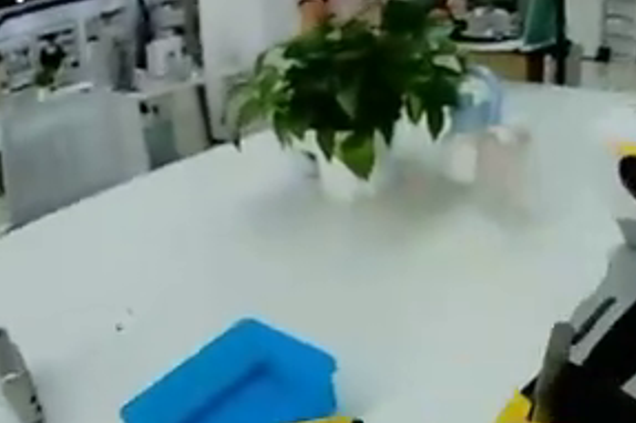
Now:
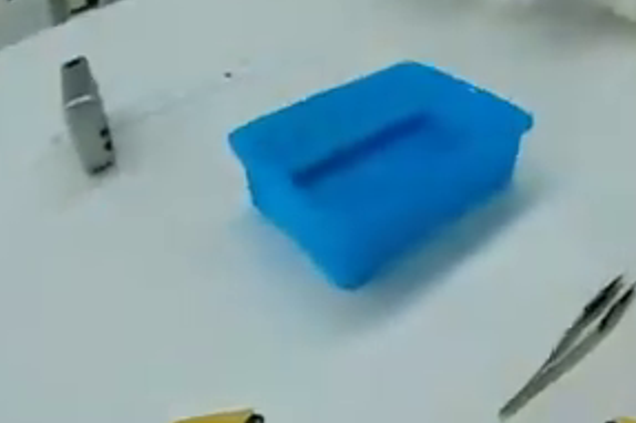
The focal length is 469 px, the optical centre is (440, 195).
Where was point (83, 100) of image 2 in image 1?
[13, 377]
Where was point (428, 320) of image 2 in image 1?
out of view
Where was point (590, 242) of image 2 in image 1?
out of view
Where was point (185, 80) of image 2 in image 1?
[86, 331]
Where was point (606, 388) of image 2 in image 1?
out of view
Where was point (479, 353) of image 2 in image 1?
out of view
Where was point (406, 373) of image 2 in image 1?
out of view
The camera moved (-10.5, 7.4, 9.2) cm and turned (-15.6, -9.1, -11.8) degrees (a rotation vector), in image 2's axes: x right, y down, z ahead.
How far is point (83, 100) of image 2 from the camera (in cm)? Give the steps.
In image 1: (13, 377)
Lens distortion: too large to triangulate
Depth ≈ 28.0 cm
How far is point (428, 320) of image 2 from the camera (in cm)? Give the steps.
In image 1: out of view, so can't triangulate
Depth ≈ 24.4 cm
